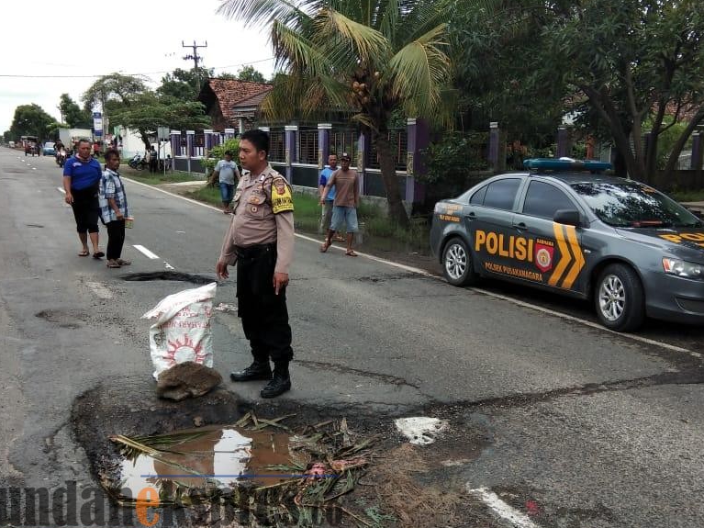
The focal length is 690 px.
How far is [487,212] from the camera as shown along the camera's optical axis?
843 cm

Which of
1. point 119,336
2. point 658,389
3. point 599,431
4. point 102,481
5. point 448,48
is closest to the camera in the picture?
point 102,481

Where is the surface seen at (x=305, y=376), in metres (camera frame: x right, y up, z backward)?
(-0.35, -0.83, -5.14)

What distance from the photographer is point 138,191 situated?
24529 mm

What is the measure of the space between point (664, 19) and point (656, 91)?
1.47 meters

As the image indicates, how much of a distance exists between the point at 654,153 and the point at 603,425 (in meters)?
8.48

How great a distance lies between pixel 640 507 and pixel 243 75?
223 feet

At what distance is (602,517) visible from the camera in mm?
3242

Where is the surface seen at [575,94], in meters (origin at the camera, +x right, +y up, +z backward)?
(4.23, 3.21, -12.77)

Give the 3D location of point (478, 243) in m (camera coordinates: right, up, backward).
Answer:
(1.58, 0.25, -8.53)

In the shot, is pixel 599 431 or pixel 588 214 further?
pixel 588 214

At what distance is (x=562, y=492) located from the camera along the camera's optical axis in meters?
3.46

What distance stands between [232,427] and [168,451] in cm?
46

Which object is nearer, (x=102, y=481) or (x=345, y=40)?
(x=102, y=481)

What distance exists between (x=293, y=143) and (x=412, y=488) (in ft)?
68.5

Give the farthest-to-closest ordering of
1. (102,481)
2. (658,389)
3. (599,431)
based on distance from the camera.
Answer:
(658,389)
(599,431)
(102,481)

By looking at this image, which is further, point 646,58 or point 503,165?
point 503,165

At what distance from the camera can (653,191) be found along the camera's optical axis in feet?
25.8

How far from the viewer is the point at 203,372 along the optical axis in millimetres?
4597

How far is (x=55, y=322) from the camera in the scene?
650 cm

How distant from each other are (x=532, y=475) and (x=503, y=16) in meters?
8.81

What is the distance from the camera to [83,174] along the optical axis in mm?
9622

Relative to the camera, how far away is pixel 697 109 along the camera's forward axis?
11.3 metres
